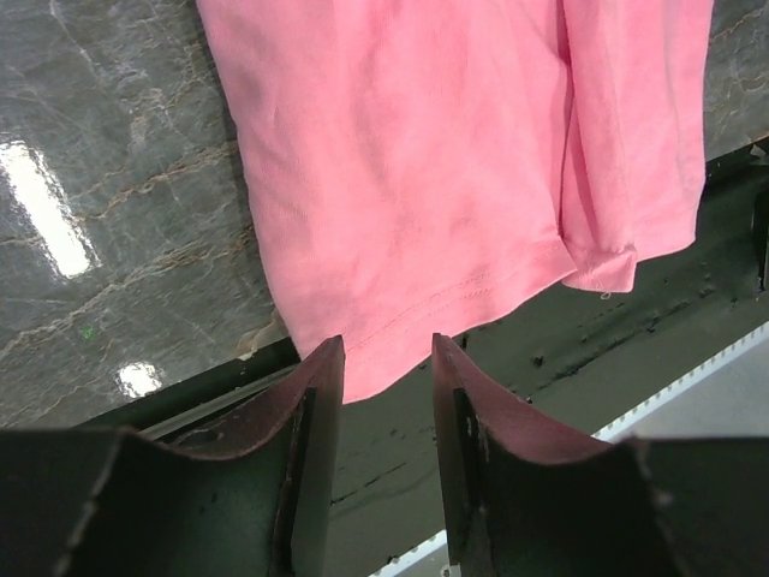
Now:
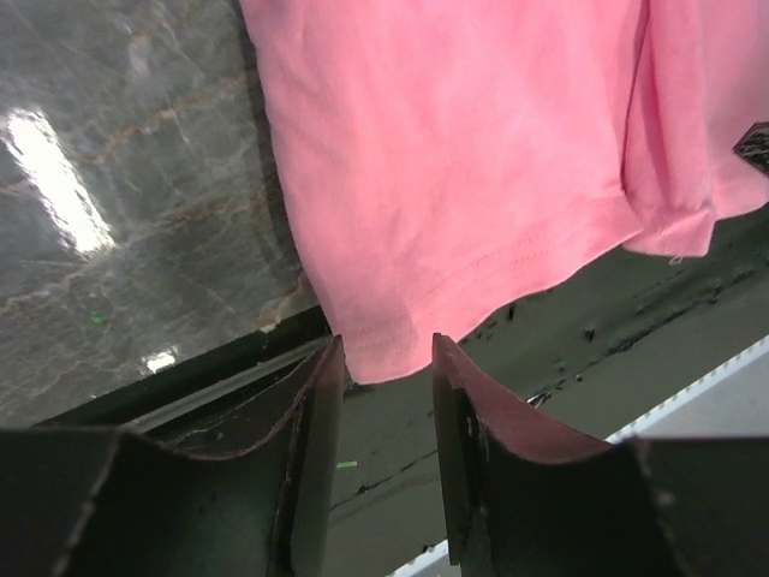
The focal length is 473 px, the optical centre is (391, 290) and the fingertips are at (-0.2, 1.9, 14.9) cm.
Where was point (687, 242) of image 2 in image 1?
[615, 280]
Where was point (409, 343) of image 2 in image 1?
[368, 369]
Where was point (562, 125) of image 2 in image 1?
[502, 181]
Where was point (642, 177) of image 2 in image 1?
[575, 223]
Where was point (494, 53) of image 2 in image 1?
[439, 123]
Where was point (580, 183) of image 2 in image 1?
[521, 229]
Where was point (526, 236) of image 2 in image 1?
[473, 275]
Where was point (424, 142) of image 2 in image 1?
[380, 198]
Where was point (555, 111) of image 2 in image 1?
[495, 169]
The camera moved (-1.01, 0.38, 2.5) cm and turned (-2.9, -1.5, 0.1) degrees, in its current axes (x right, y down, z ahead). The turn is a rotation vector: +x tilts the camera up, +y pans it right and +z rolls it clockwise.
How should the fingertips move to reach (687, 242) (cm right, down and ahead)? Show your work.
Match in image 1: (615, 280)
Lens distortion: small
Corrected for the turn = (615, 280) rotated by (2.9, 1.5, -0.1) degrees = (631, 255)
Disparity in x = 631 - 687 = -56 px
Pixels from centre = 631 - 391 = 240 px
Depth = (focal length * move right - pixels from centre * move ahead) / disparity = (473 * (-1.01) - 240 * 2.5) / (-56) = (-477.73 - 600) / (-56) = -1077.73 / (-56) = 19.2 cm
Right of the camera: about 12.2 cm
Down from the camera: about -2.0 cm
From the fingertips = (right, down, depth) - fingertips = (12.2, -2.0, 19.2) - (-0.2, 1.9, 14.9) = (12.4, -3.9, 4.3) cm
Between the fingers? no
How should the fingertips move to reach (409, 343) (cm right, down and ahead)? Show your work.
Match in image 1: (368, 369)
Lens distortion: small
Corrected for the turn = (368, 369) rotated by (2.9, 1.5, -0.1) degrees = (381, 345)
Disparity in x = 381 - 409 = -28 px
Pixels from centre = 381 - 391 = -10 px
Depth = (focal length * move right - pixels from centre * move ahead) / disparity = (473 * (-1.01) - (-10) * 2.5) / (-28) = (-477.73 - (-25)) / (-28) = -452.73 / (-28) = 16.2 cm
Right of the camera = (x - centre x) * depth / focal length = (409 - 391) * 16.2 / 473 = 0.6 cm
Down from the camera = (y - centre y) * depth / focal length = (343 - 290) * 16.2 / 473 = 1.8 cm
From the fingertips = (right, down, depth) - fingertips = (0.6, 1.8, 16.2) - (-0.2, 1.9, 14.9) = (0.8, -0.1, 1.3) cm
Between the fingers? maybe
